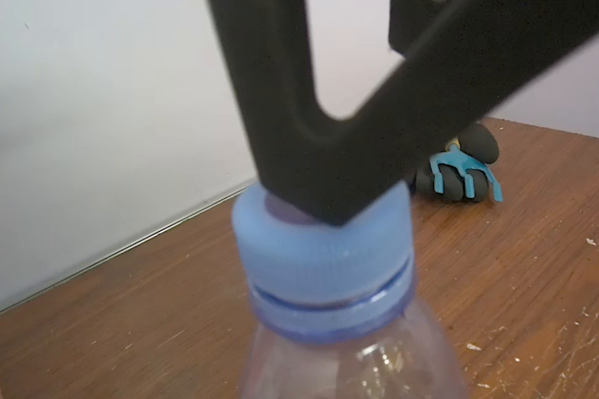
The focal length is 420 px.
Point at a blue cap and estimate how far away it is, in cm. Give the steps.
Pixel: (315, 264)
Opposite edges: (238, 246), (412, 246)
Size in pixels = 412 − 238 = 174 px
Physical size ≈ 3.0 cm
Depth = focal length × physical size / size in pixels = 420 × 3.0 / 174 = 7.2 cm
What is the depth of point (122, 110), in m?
0.430
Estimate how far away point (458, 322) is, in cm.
32.2
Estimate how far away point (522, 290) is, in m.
0.342
